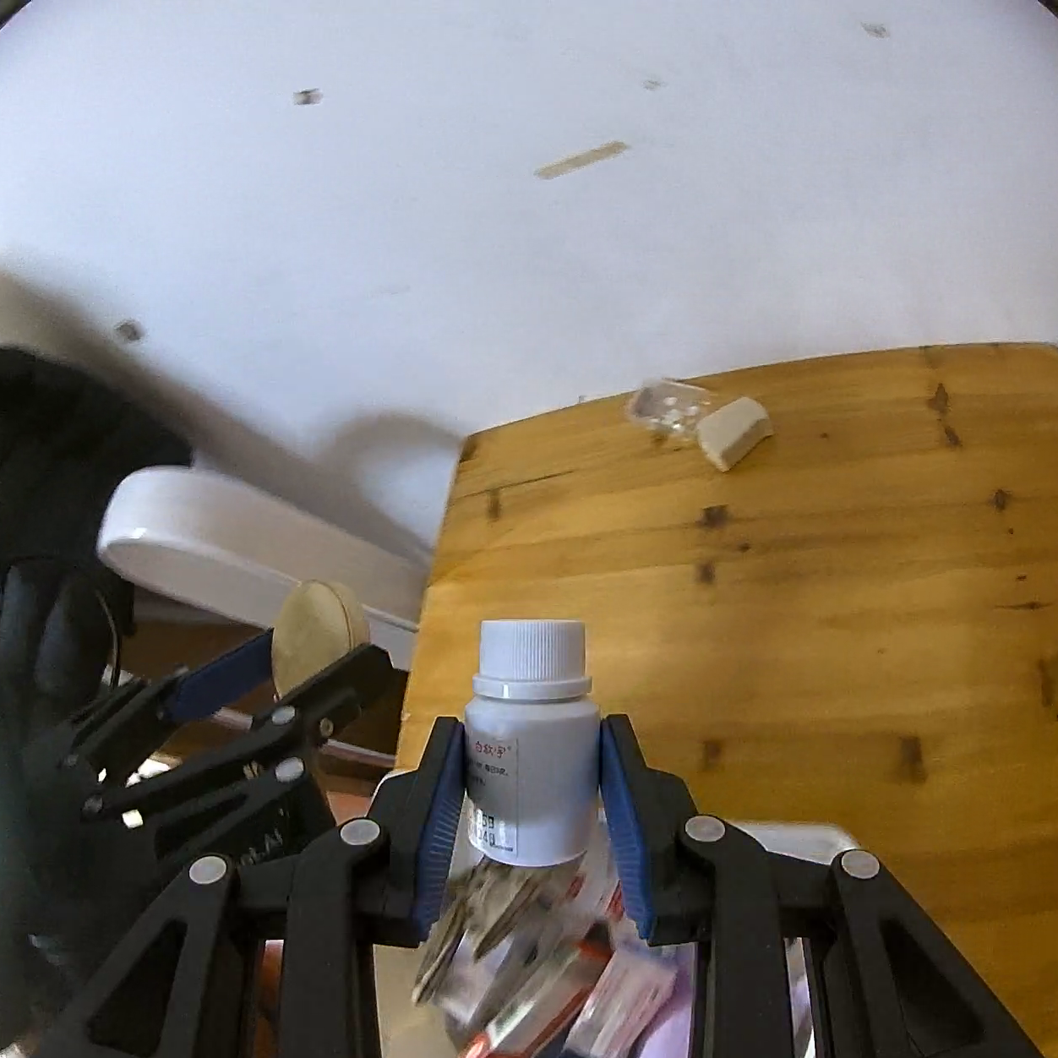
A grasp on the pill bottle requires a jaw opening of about 0.029 metres.
